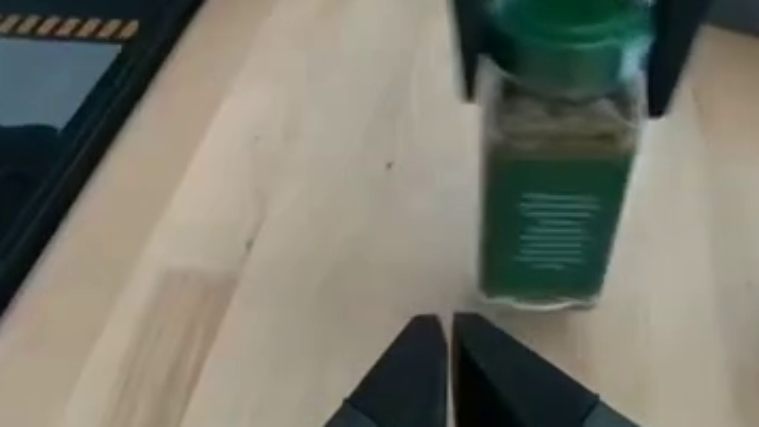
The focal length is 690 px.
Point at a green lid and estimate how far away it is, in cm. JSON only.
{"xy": [568, 39], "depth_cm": 16.6}
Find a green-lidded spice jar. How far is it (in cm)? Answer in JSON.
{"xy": [562, 103], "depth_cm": 17.5}
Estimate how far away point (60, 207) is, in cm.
32.5
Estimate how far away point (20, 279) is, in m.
0.300
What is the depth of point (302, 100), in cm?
36.1
